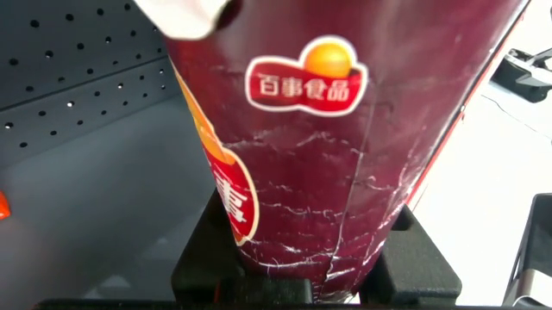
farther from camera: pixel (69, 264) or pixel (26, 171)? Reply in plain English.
Pixel (26, 171).

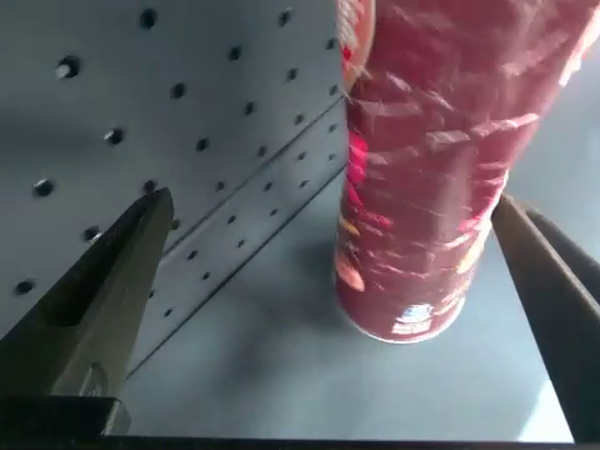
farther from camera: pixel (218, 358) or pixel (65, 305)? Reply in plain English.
Pixel (218, 358).

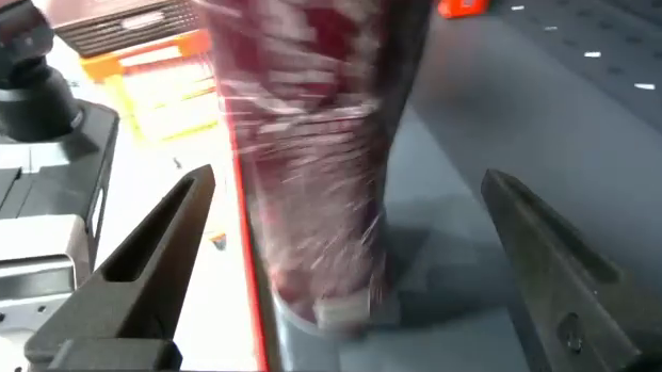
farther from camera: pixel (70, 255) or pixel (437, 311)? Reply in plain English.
Pixel (70, 255).

